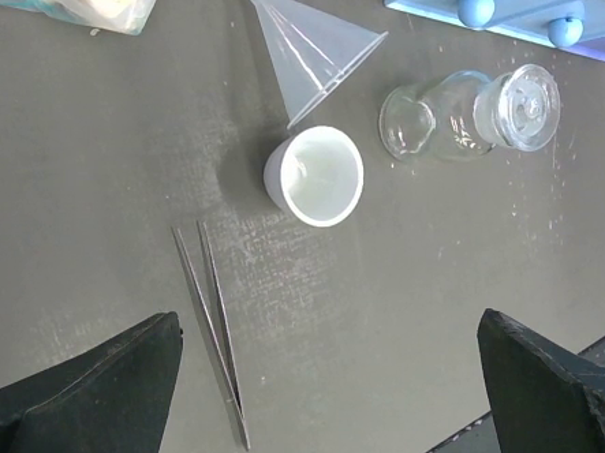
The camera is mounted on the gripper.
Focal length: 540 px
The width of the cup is 2 in.
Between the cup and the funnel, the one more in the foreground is the funnel.
